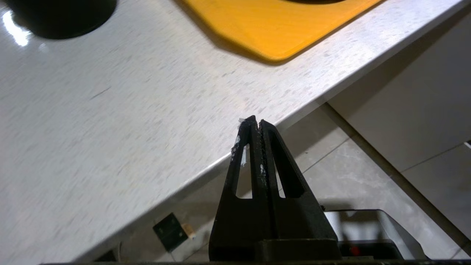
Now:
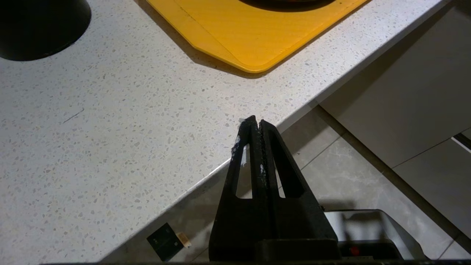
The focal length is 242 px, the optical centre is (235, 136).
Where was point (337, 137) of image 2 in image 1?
[347, 139]
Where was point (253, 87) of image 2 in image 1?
[273, 74]
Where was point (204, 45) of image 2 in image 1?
[228, 31]
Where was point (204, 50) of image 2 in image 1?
[228, 35]
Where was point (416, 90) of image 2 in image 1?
[430, 93]
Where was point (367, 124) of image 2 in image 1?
[377, 126]
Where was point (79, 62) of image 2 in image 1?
[106, 43]
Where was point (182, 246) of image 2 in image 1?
[187, 237]
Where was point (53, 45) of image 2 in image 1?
[83, 26]
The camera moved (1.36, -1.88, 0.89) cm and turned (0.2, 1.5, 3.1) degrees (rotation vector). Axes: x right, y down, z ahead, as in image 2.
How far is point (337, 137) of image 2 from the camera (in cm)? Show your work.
Match in image 1: (347, 139)
Lens distortion: small
Without the rotation = (347, 139) rotated by (-0.2, -1.5, -3.1) degrees = (339, 134)
Shift in y = 134 - 137 = -3 px, too small to triangulate
Depth by eye ≈ 121.1 cm
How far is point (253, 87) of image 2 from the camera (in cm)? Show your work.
Match in image 1: (273, 74)
Lens distortion: small
Without the rotation = (273, 74) rotated by (-0.2, -1.5, -3.1) degrees = (263, 73)
Shift in y = 73 - 87 = -14 px
Pixels from centre = 73 - 136 = -63 px
Depth = (focal length · move down - pixels from centre · move ahead) / shift = (242 · (-1.88) - (-63) · 0.89) / (-14) = (-454.96 - (-56.07)) / (-14) = -398.89 / (-14) = 28.5 cm
